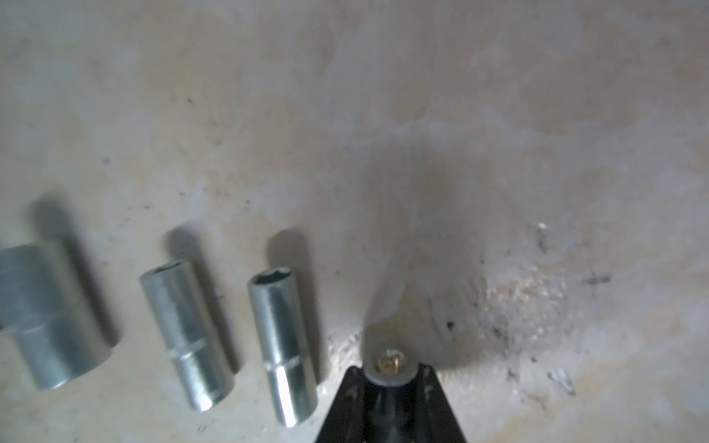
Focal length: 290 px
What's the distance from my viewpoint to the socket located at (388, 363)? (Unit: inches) approximately 3.2 inches
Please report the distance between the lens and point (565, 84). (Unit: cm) approximately 7.3 centimeters
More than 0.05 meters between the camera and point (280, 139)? yes
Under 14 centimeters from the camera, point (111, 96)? yes
